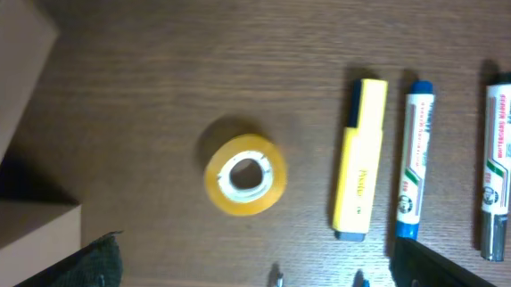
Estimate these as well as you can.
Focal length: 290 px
The breadth of the tape roll at (242, 202) is about 5.6 centimetres.
As the crow flies, the blue marker at (420, 98) to the yellow highlighter at (363, 131) is 4.5 centimetres.
Tip to tip, the yellow highlighter at (363, 131) measures about 11.6 centimetres.
The estimated width of the yellow highlighter at (363, 131) is 2.5 centimetres.
The depth of the tape roll at (242, 202) is 20.1 centimetres.
